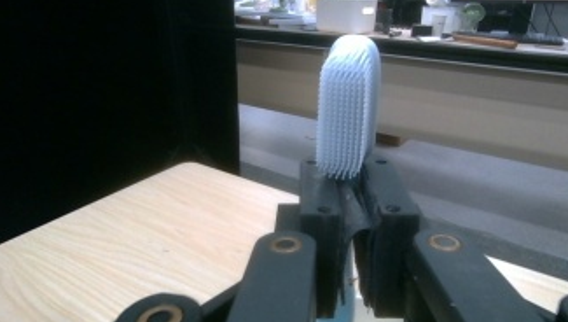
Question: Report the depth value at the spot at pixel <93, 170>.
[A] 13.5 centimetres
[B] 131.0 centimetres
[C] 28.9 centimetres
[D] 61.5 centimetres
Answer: B

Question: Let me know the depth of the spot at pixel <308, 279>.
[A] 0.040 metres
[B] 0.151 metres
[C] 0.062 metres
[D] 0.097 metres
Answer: C

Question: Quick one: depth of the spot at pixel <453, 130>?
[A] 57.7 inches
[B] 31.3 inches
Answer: A

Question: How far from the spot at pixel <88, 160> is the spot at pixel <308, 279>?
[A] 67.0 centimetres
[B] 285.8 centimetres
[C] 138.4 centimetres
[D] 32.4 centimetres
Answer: C

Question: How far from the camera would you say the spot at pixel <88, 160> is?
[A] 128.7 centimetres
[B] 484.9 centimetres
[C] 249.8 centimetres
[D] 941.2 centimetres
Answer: A

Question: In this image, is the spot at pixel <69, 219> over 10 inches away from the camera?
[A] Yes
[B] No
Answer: A

